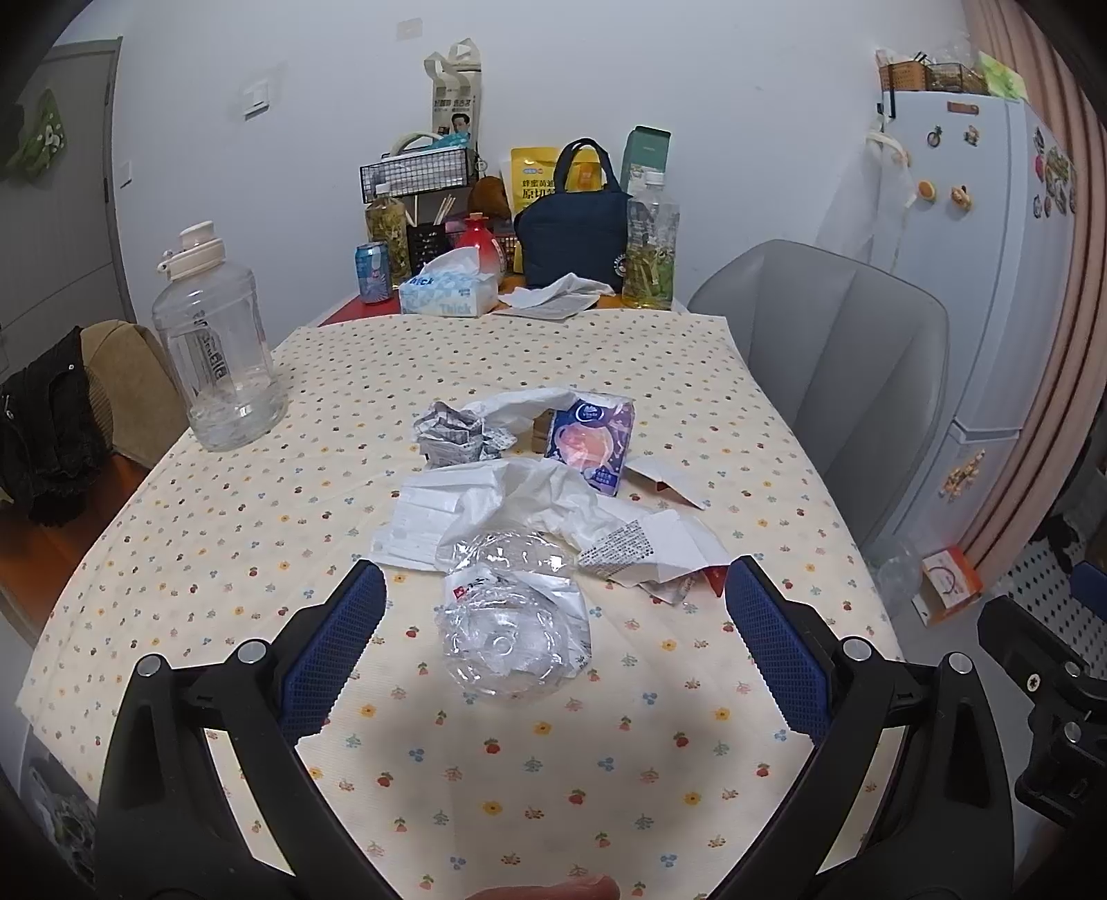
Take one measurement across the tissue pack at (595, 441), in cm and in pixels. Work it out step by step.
Physical size ≈ 5.6 cm
Opposite edges: (549, 430), (626, 449)
Size in the image = √((626 − 549)² + (449 − 430)²) = 79 px
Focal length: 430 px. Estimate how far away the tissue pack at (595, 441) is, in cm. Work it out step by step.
Depth = focal length × physical size / size in the image = 430 × 5.6 / 79 = 30.5 cm
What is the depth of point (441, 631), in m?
0.211
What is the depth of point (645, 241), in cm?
60.7
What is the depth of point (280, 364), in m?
0.513
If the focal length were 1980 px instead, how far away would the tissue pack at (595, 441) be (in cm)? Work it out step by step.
Depth = focal length × physical size / size in the image = 1980 × 5.6 / 79 = 140.4 cm
